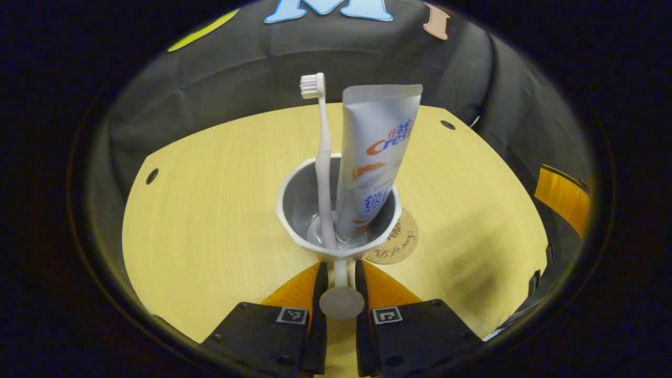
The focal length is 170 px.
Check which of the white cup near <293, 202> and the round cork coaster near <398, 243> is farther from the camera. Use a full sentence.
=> Of the white cup near <293, 202> and the round cork coaster near <398, 243>, the one sitting further away is the round cork coaster.
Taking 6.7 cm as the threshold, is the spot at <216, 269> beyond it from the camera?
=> Yep.
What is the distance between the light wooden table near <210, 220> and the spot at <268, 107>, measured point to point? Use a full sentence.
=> The direct distance between the light wooden table near <210, 220> and the spot at <268, 107> works out to 42.7 cm.
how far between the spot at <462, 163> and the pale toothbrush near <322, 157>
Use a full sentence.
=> Going straight from the spot at <462, 163> to the pale toothbrush near <322, 157> covers 34.6 cm.
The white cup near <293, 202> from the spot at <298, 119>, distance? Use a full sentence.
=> The estimated distance from the spot at <298, 119> to the white cup near <293, 202> is 32.6 cm.
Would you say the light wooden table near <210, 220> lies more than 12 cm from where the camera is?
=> Yep.
